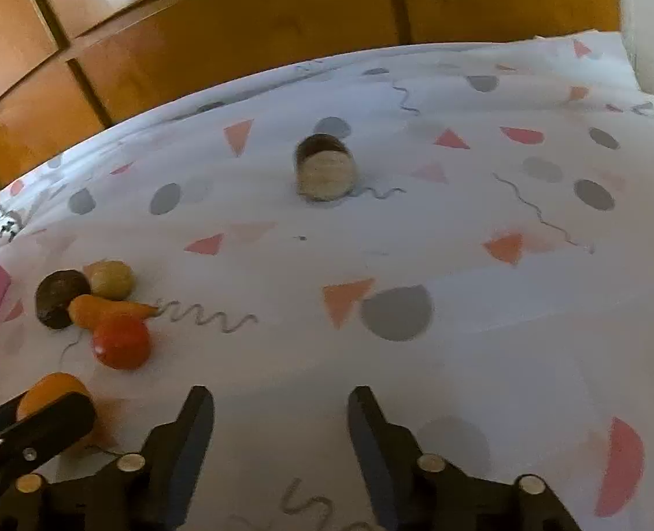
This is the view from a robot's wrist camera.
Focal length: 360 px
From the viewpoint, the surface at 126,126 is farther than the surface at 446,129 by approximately 12.0 centimetres.
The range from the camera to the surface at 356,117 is 25.9 centimetres.
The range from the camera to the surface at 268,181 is 23.8 centimetres.
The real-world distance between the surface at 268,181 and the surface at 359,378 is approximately 15.6 centimetres.
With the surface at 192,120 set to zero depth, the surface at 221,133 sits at -8.6 centimetres.
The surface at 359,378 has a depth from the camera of 13.1 centimetres.
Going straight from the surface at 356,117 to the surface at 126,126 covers 29.0 centimetres.
